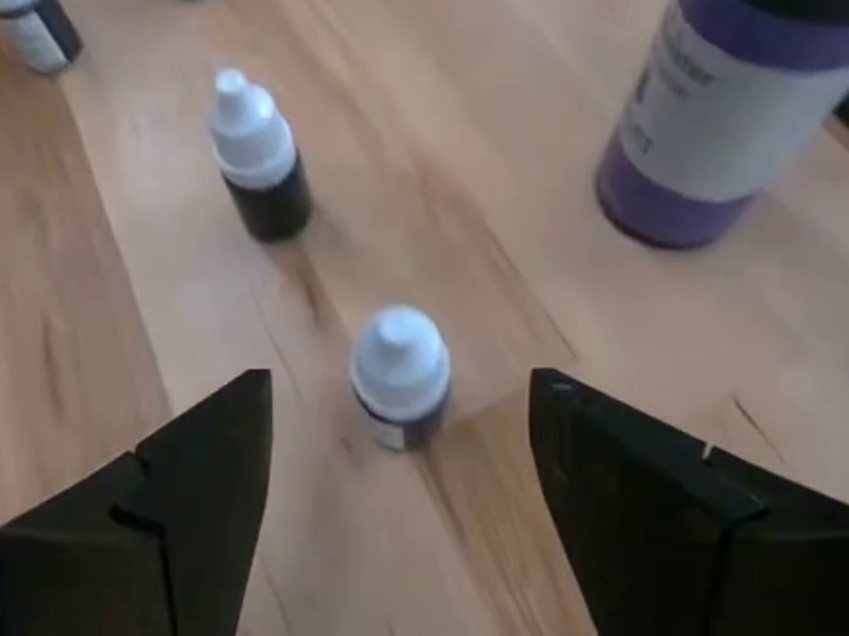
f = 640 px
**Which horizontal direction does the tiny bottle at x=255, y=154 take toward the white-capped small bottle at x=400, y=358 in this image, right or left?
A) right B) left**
A)

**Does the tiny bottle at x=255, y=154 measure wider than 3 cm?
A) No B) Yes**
A)

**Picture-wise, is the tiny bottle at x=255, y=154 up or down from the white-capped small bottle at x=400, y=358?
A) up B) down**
A)

